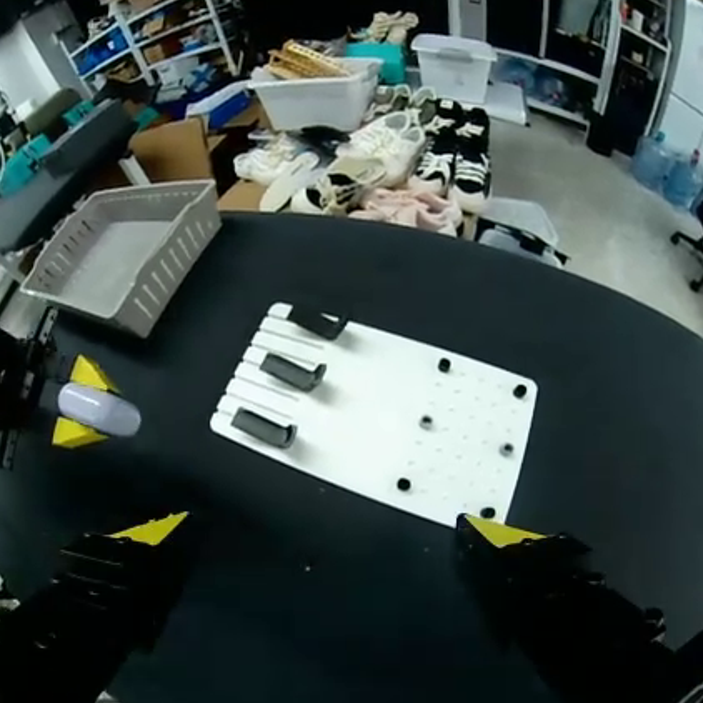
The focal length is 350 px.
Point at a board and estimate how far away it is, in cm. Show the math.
Pixel: (362, 412)
Edge pixels: (350, 490), (404, 337)
Apparent size = √((404 - 350)² + (490 - 337)²) = 162 px
True size ≈ 15.8 cm
Depth = focal length · true size / apparent size = 350 · 15.8 / 162 = 34.1 cm
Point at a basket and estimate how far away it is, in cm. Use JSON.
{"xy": [122, 255], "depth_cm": 50.8}
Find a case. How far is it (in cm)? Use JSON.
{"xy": [99, 412], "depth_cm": 17.0}
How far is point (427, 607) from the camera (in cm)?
25.6
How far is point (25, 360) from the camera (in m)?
0.19
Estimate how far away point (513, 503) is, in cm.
27.7
